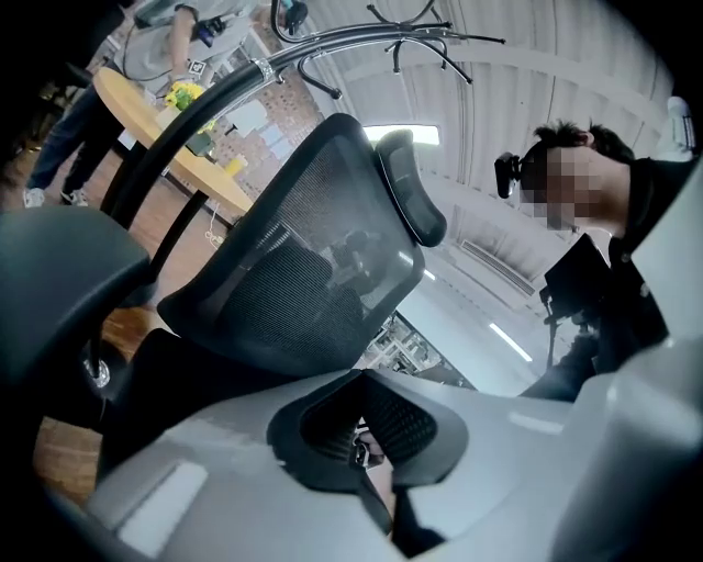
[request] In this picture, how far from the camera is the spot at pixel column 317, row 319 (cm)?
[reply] 34.5 cm
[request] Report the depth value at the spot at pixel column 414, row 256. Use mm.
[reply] 477 mm
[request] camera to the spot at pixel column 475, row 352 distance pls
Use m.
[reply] 3.065 m
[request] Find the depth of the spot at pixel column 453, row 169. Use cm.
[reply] 176.5 cm
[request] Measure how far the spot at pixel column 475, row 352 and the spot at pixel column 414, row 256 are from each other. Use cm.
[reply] 391.5 cm
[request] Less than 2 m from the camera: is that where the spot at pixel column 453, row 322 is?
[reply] no
